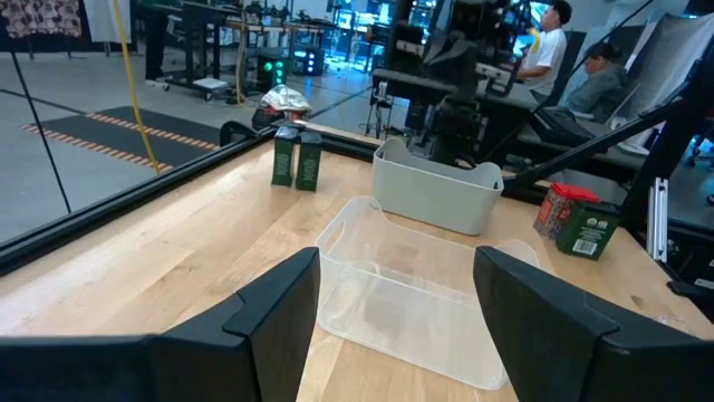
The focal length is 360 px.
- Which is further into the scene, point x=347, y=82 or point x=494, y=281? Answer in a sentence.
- Between point x=347, y=82 and point x=494, y=281, the object deeper in the scene is point x=347, y=82.
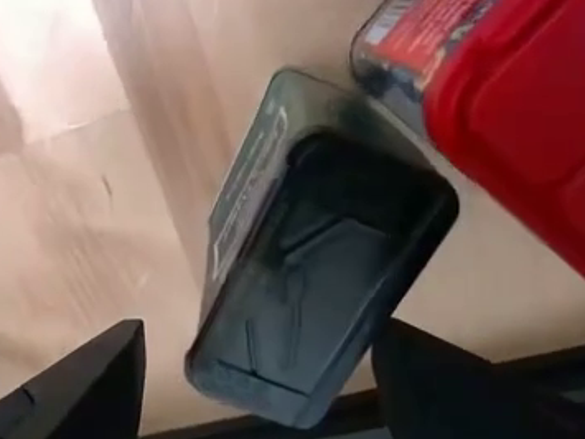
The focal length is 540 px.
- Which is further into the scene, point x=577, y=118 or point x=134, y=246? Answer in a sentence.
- Between point x=577, y=118 and point x=134, y=246, the object deeper in the scene is point x=134, y=246.
